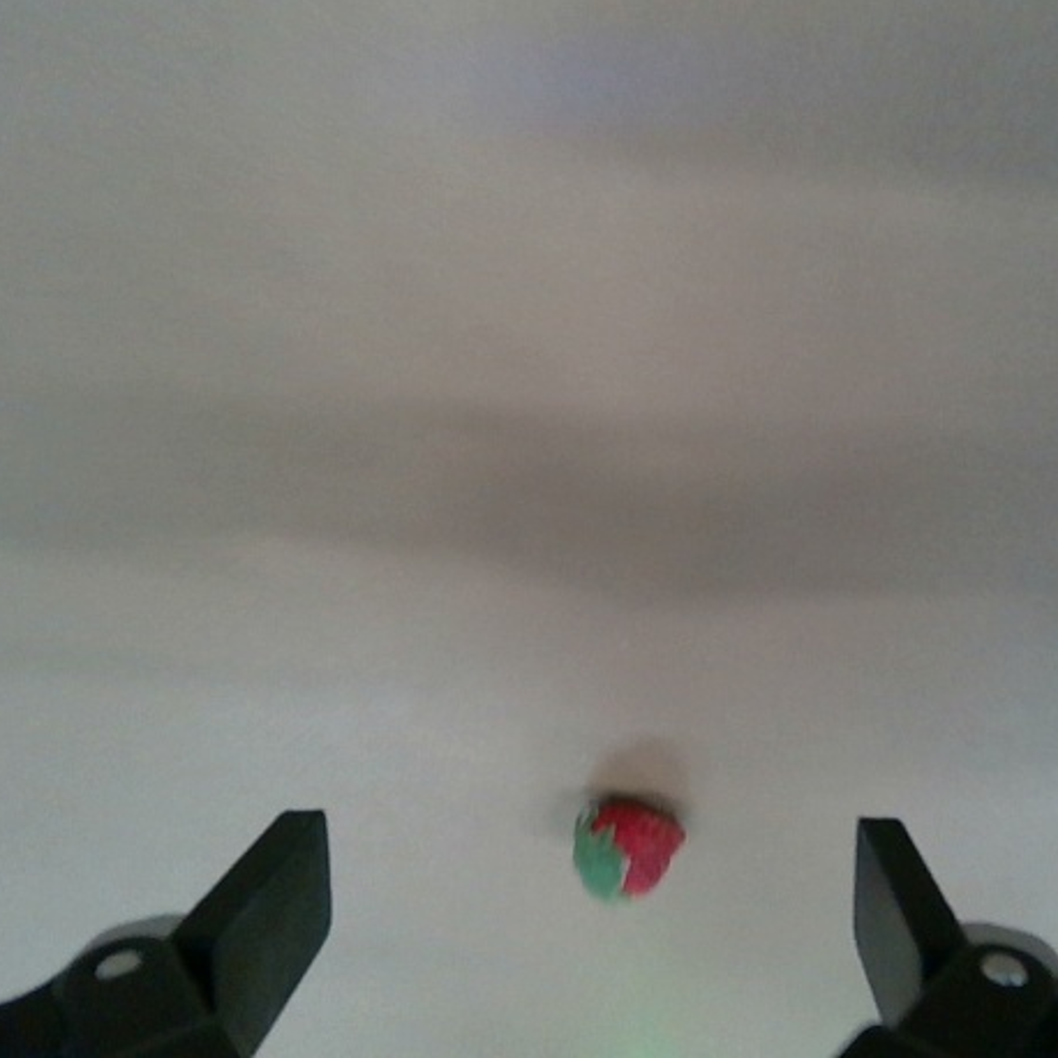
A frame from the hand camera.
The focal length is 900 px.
[INFO] width of the strawberry at (x=629, y=848): 3 centimeters
